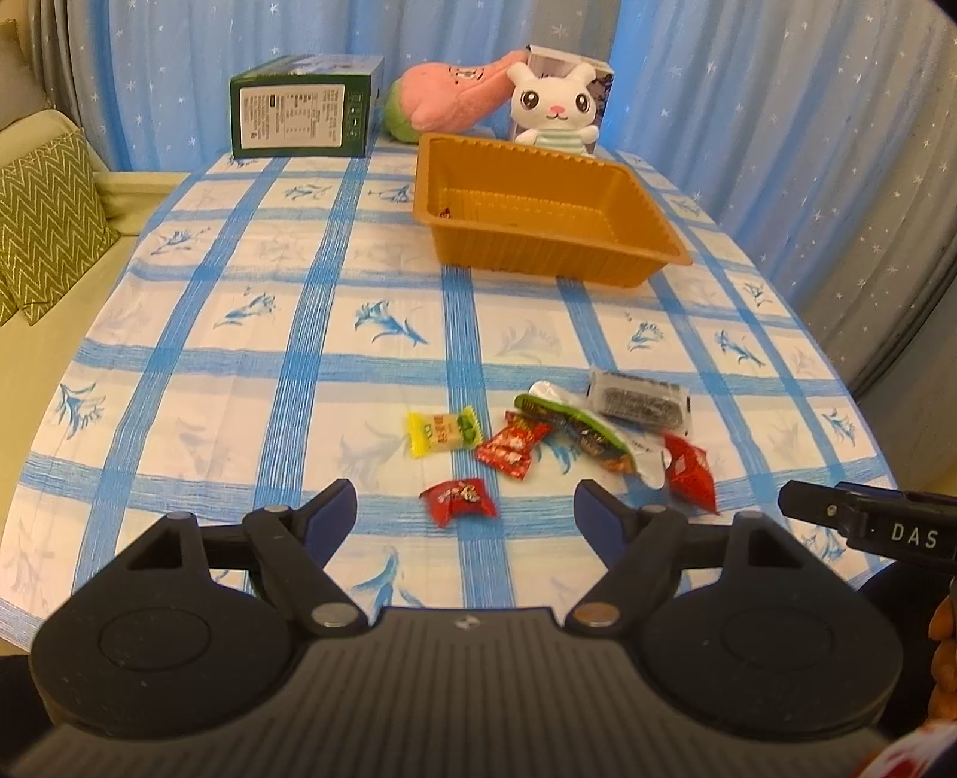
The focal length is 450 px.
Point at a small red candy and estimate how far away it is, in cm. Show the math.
Pixel: (450, 498)
Edges: (428, 508), (488, 495)
Span in pixels = sqrt((488 - 428)**2 + (508 - 495)**2) = 61 px
Physical span ~ 3.5 cm
Distance from the camera = focal length * physical span / span in pixels = 450 * 3.5 / 61 = 25.8 cm
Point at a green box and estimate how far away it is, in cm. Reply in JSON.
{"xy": [300, 103], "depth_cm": 49.4}
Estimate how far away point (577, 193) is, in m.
0.528
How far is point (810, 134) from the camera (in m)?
0.671
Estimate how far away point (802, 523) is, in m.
0.272
